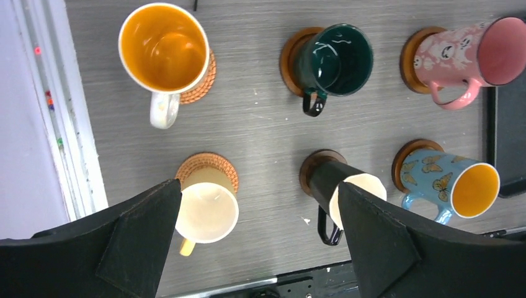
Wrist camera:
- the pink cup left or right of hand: right
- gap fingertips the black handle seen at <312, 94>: 25.0 cm
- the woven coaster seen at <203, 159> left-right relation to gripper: left
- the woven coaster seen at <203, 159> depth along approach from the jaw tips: 17.7 cm
